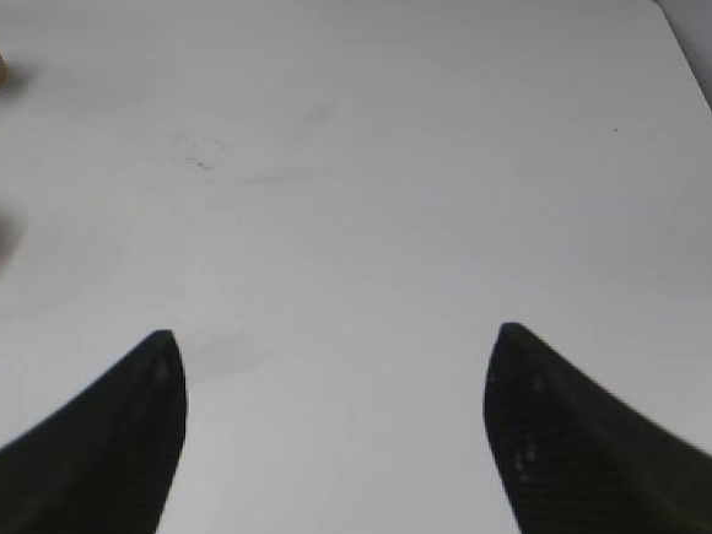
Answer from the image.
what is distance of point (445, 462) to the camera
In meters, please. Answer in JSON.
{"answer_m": 0.326}

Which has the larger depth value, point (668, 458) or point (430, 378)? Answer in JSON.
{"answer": "point (430, 378)"}

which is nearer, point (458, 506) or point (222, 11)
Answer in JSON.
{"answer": "point (458, 506)"}

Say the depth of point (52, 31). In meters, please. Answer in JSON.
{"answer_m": 0.554}

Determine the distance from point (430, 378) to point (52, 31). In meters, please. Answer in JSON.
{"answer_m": 0.476}

